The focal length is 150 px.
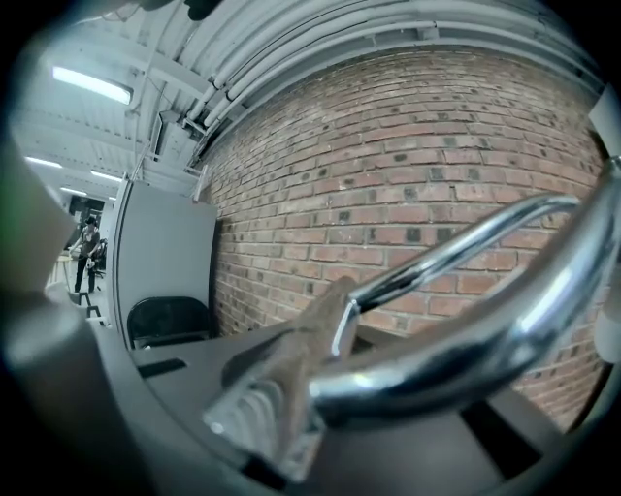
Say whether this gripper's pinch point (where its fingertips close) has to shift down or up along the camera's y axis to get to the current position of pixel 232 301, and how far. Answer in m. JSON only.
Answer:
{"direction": "down", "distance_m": 0.247}

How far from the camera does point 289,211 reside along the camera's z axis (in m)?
0.562

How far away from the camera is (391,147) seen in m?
0.383

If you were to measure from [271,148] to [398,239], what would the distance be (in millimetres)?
776

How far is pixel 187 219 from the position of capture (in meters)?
0.626

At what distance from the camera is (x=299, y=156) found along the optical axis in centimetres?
57.8

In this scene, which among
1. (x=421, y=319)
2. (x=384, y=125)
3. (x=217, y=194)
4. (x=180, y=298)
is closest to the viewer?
(x=421, y=319)

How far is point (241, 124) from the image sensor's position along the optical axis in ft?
3.485

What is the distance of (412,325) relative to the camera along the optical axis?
309mm

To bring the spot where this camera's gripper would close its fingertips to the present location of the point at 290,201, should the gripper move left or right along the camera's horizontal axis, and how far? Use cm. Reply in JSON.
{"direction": "left", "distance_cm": 8.8}

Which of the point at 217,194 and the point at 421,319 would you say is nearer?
the point at 421,319

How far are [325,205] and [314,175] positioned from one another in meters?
0.141

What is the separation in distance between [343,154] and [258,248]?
518 millimetres

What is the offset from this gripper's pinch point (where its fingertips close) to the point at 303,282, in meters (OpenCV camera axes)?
(-0.031, 0.069, 0.386)

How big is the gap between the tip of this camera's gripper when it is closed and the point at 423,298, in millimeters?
352

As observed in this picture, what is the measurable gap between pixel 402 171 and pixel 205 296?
1.087 meters

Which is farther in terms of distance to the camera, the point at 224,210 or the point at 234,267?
the point at 224,210

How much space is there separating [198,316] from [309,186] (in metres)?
0.858

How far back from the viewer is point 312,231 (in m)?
0.496

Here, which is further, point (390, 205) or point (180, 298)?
point (180, 298)

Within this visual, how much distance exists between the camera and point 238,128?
1.078 m

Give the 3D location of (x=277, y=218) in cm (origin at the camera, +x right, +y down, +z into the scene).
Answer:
(-15.1, -11.8, 59.1)

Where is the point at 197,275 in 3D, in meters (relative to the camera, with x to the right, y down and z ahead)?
(-0.649, 0.160, 0.681)

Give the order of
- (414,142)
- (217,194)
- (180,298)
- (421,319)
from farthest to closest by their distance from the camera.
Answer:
1. (217,194)
2. (180,298)
3. (414,142)
4. (421,319)

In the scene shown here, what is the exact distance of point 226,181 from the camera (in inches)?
36.99

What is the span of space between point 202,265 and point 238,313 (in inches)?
13.29

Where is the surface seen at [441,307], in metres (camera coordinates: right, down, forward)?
(0.312, 0.151, 0.280)
